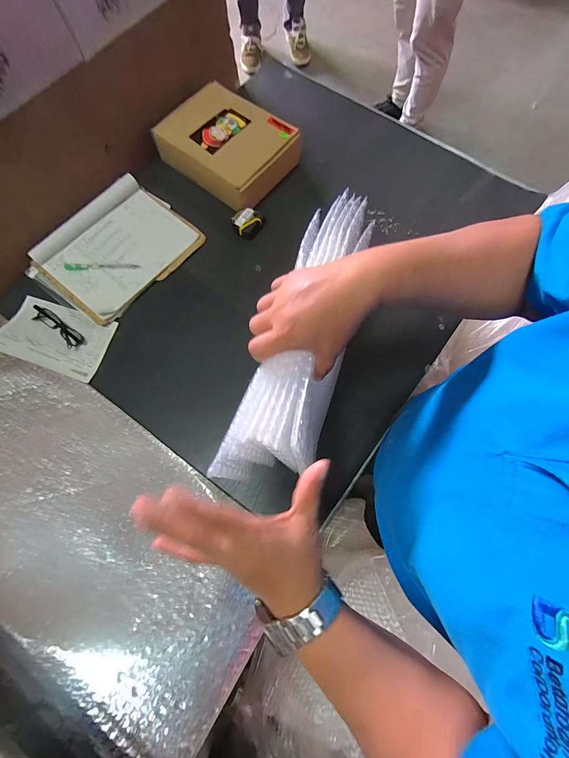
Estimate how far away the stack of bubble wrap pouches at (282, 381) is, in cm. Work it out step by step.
Endpoints: (361, 196), (245, 479)
True span ~ 32.2 cm
Span in pixels = sqrt((361 - 245)**2 + (479 - 196)**2) = 306 px
Focal length ~ 310 px
Distance = focal length * true span / span in pixels = 310 * 32.2 / 306 = 32.6 cm
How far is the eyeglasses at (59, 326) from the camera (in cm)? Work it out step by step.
Endpoints: (32, 306), (82, 345)
True span ~ 13.1 cm
Span in pixels = sqrt((82 - 32)**2 + (345 - 306)**2) = 63 px
Distance = focal length * true span / span in pixels = 310 * 13.1 / 63 = 64.5 cm
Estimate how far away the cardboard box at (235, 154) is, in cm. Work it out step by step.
Endpoints: (177, 107), (282, 180)
True span ~ 29.3 cm
Span in pixels = sqrt((282 - 177)**2 + (180 - 107)**2) = 128 px
Distance = focal length * true span / span in pixels = 310 * 29.3 / 128 = 71.0 cm
